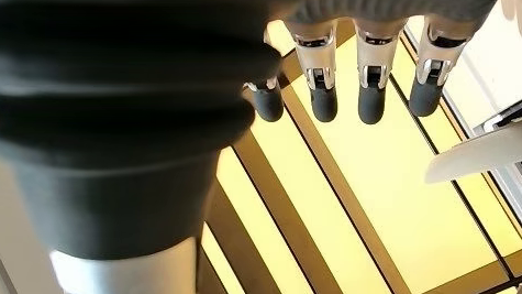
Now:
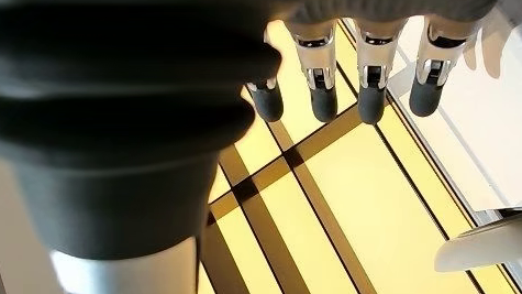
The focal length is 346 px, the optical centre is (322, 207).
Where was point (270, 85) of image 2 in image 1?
on the gripper
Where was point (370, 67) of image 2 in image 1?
on the gripper
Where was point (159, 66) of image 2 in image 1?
on the gripper
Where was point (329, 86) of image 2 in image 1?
on the gripper
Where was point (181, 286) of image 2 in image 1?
on the gripper
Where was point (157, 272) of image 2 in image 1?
on the gripper
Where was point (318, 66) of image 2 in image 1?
on the gripper
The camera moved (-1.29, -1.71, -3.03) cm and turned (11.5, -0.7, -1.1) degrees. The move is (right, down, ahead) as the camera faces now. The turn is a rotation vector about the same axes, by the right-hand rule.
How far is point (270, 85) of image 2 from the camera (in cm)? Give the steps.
Match in image 1: it moves with the camera, so can't triangulate
Depth ≈ 15.2 cm
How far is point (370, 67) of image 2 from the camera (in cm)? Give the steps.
Match in image 1: it moves with the camera, so can't triangulate
Depth ≈ 15.3 cm
